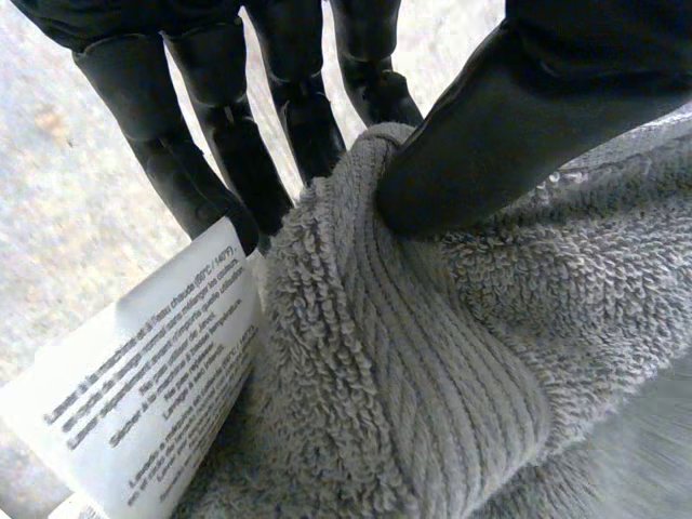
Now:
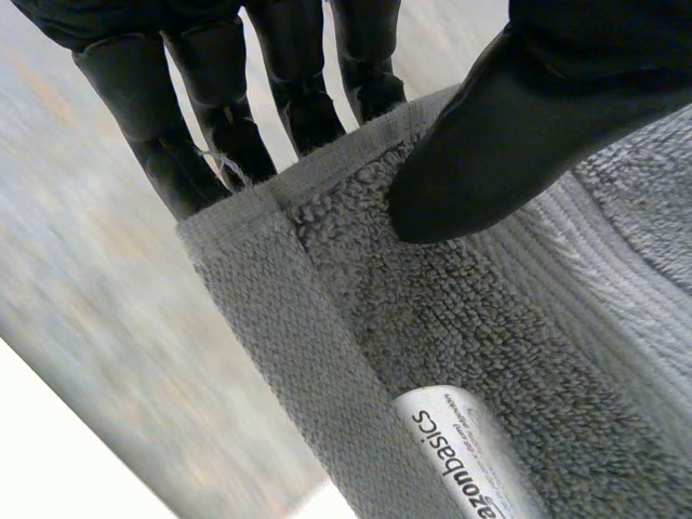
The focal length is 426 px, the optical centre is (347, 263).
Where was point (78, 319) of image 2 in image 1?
out of view
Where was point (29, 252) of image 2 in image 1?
out of view
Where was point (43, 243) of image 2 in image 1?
out of view
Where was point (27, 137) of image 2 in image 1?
out of view
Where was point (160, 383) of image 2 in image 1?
out of view
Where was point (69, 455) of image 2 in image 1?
out of view
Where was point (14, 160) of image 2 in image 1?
out of view
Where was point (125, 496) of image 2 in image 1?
out of view
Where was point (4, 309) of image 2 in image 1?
out of view
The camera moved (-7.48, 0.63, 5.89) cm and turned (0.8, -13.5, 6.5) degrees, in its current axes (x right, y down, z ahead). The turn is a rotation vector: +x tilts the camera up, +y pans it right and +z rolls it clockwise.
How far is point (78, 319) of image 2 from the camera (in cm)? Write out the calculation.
Match in image 1: out of view, so can't triangulate
Depth by eye ≈ 51.8 cm
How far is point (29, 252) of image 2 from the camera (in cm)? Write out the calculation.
Match in image 1: out of view, so can't triangulate
Depth by eye ≈ 50.6 cm
